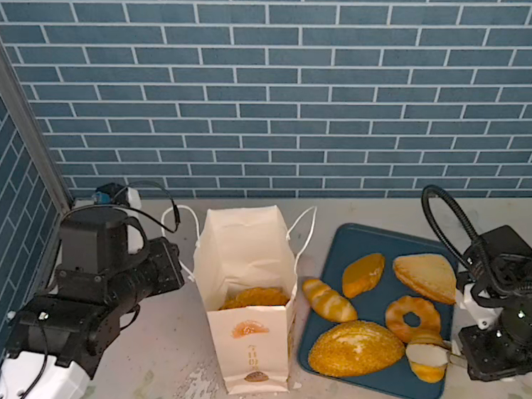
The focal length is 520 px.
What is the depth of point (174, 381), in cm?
95.1
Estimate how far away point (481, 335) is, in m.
0.660
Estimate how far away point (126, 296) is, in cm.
58.3
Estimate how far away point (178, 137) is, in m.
1.152
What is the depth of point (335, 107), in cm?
109.0
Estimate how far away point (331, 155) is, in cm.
119.0
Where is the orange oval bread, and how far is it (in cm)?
(363, 274), 104.5 cm
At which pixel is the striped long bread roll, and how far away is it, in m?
(325, 299), 1.018 m
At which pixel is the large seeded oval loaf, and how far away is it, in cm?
(347, 349), 93.0 cm
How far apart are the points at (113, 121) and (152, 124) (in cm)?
8.3
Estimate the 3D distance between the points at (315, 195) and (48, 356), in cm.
87.5
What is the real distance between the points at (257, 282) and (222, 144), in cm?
33.9
